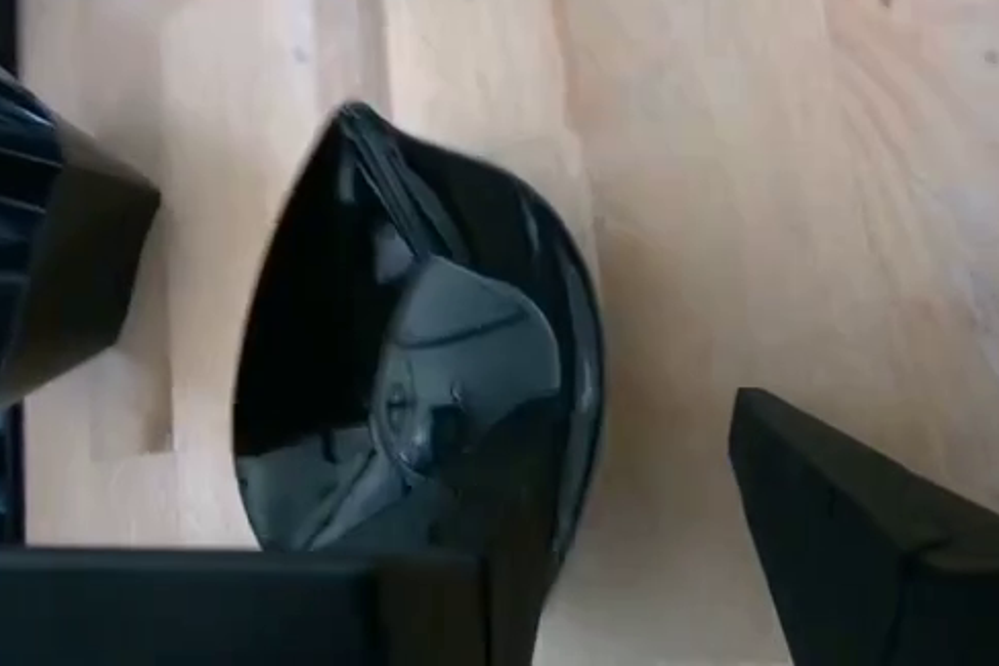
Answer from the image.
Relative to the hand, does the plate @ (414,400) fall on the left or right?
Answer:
left
